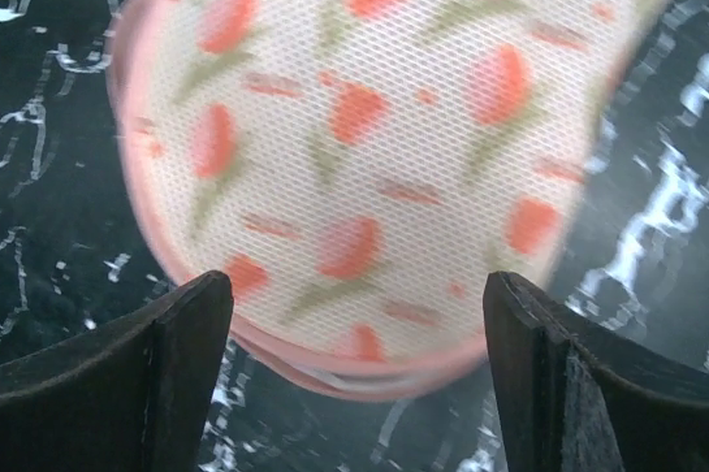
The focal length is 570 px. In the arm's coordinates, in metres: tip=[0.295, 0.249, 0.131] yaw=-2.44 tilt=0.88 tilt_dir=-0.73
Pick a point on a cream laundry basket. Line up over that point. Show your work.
Cream laundry basket: at (372, 46)
Going straight down, the gripper lands at: (390, 260)
Offset right in the image ≈ -0.005 m
Offset up in the image ≈ 0.078 m
Image right, in the arm's axes = (cos(yaw), sin(yaw)) = (cos(-2.44), sin(-2.44)) = (-0.764, -0.645)
Image up, in the arm's axes = (-sin(yaw), cos(yaw)) = (0.645, -0.764)
Move = offset right * image right + offset up * image up = -0.005 * (-0.764, -0.645) + 0.078 * (0.645, -0.764) = (0.054, -0.056) m
New position = tip + move = (0.295, 0.249) + (0.054, -0.056) = (0.349, 0.193) m
Distance to move = sqrt(0.054^2 + (-0.056)^2) = 0.078 m
Already lined up (within 0.02 m)? 0.078 >= 0.02, so no
